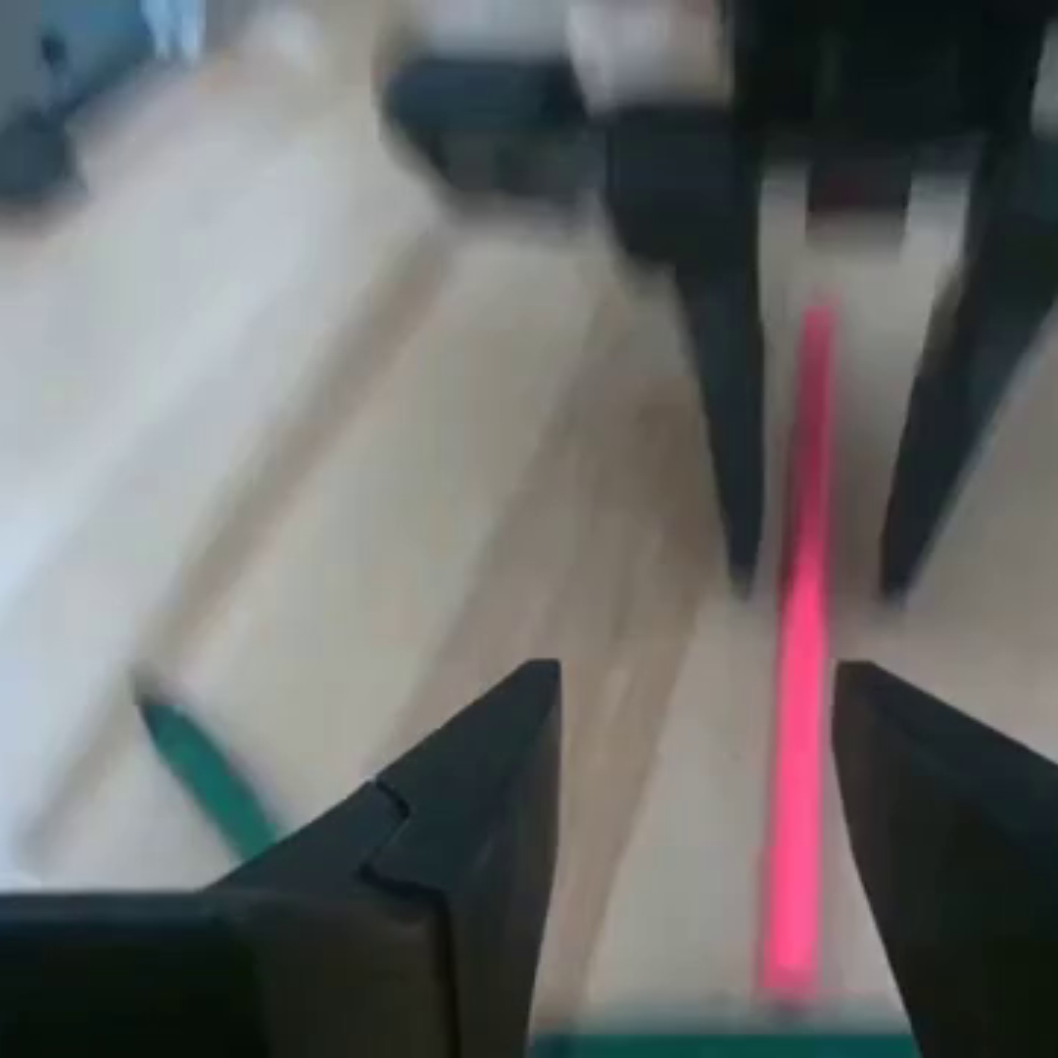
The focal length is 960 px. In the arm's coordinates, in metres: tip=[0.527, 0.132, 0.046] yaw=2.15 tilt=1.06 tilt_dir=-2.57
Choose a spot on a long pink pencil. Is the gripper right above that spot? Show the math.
Long pink pencil: at (792, 915)
Spot straight below the gripper: (668, 882)
Offset right in the image ≈ 0.019 m
Offset up in the image ≈ -0.005 m
Image right, in the arm's axes = (cos(yaw), sin(yaw)) = (cos(2.15), sin(2.15)) = (-0.547, 0.837)
Image up, in the arm's axes = (-sin(yaw), cos(yaw)) = (-0.837, -0.547)
Move = offset right × image right + offset up × image up = 0.019 × (-0.547, 0.837) + (-0.005) × (-0.837, -0.547) = (-0.006, 0.019) m
Target = tip + move = (0.527, 0.132) + (-0.006, 0.019) = (0.521, 0.151) m
Distance to move = √((-0.006)² + 0.019²) = 0.01992 m
Lined up (within 0.02 m)? 0.01992 < 0.02, so yes
